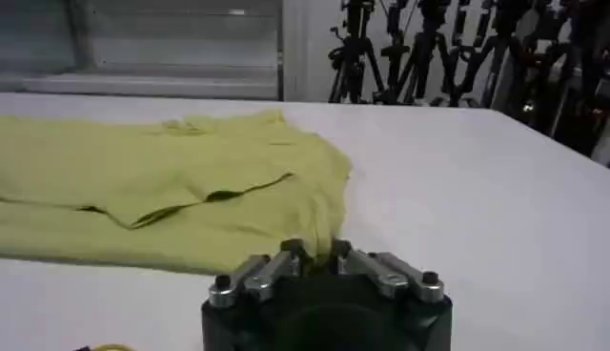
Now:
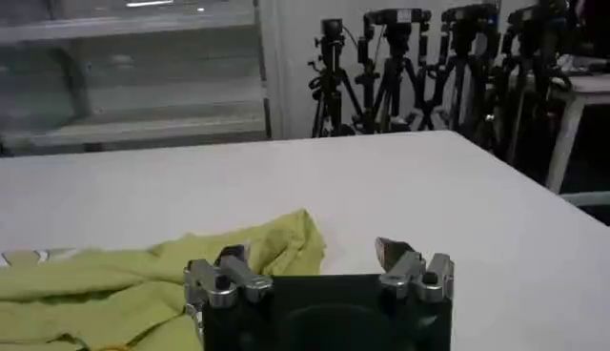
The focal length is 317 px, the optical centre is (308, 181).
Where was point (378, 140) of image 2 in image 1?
[408, 113]
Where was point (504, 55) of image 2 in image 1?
[549, 43]
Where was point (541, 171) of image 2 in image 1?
hidden
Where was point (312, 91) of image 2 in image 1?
[331, 61]
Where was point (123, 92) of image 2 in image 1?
[129, 44]
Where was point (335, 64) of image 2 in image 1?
[362, 29]
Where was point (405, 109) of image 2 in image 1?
[431, 92]
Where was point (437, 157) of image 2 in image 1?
[480, 137]
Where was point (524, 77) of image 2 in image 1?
[570, 70]
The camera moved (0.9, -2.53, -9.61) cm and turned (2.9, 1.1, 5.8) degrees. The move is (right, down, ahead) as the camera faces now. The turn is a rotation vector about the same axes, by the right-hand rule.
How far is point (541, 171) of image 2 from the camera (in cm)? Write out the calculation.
Match in image 1: hidden, so can't triangulate
Depth ≈ 136.6 cm
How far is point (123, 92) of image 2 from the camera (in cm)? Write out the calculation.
Match in image 1: (129, 44)
Lens distortion: small
Corrected for the turn = (129, 44) rotated by (-2.9, -1.1, -5.8) degrees = (112, 80)
Parallax in y = 80 − 92 = -12 px
Pixels from centre = 80 − 181 = -101 px
Depth = (focal length × move down − pixels from centre × move ahead) / parallax = (317 × (-2.53) − (-101) × (-9.61)) / (-12) = (-802.01 − 970.61) / (-12) = -1772.62 / (-12) = 147.7 cm
